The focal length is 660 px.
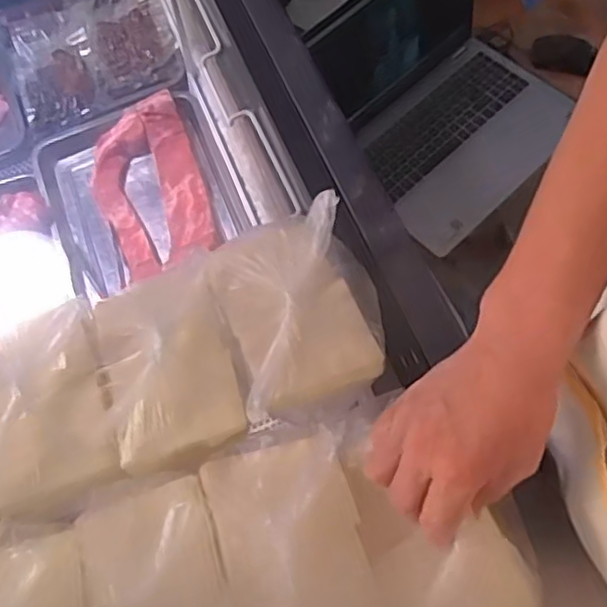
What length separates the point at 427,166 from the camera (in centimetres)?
106.8

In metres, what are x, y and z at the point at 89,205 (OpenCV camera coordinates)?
(-0.360, -0.165, 1.079)

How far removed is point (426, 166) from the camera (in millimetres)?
1068

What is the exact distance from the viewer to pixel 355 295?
58.3 centimetres

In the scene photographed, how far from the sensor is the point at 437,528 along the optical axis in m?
0.447

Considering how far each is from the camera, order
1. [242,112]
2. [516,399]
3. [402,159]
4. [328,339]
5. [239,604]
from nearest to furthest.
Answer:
[516,399]
[239,604]
[328,339]
[242,112]
[402,159]

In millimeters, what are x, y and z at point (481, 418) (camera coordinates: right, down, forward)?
(111, 71, 421)

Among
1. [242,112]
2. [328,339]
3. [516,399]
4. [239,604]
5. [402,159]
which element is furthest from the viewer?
[402,159]

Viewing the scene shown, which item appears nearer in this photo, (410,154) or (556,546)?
(556,546)

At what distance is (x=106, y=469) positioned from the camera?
0.539 m

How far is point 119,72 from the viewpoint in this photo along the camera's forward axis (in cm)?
112.0

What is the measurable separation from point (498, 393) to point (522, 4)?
1.113 meters

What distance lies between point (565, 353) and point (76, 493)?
1.262 ft

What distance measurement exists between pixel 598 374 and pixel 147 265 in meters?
0.692

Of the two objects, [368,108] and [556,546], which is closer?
[556,546]

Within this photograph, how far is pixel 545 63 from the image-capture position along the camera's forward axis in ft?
3.693

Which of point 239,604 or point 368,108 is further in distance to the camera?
point 368,108

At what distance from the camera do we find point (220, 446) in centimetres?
54.0

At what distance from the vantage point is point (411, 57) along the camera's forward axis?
1089mm

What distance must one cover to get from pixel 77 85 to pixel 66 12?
22.0 centimetres

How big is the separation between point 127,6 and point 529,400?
109.3 cm

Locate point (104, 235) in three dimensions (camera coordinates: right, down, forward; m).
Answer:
(-0.327, -0.112, 1.058)

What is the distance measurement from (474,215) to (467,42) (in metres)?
0.355
